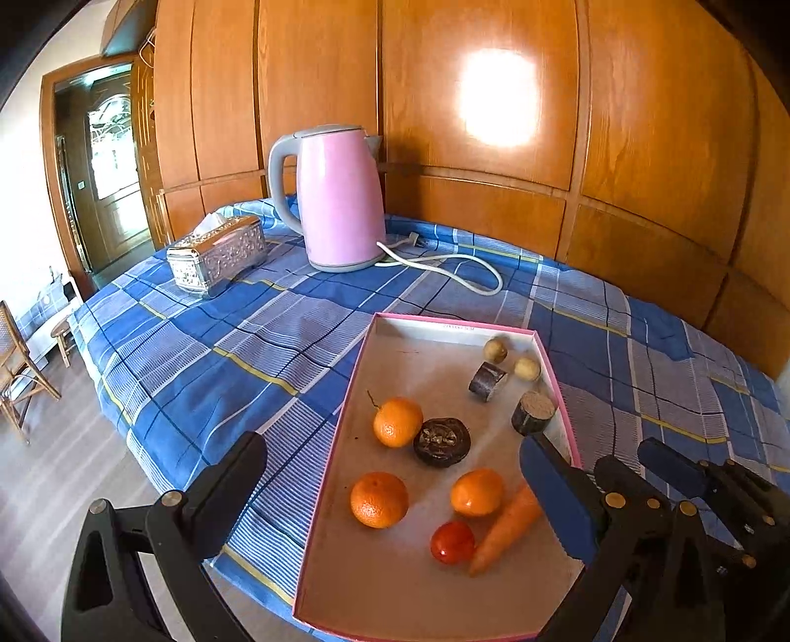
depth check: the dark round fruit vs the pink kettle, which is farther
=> pink kettle
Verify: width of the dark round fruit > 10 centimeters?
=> no
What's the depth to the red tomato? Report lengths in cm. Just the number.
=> 15.4
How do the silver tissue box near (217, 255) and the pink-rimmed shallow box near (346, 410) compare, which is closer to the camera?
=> pink-rimmed shallow box
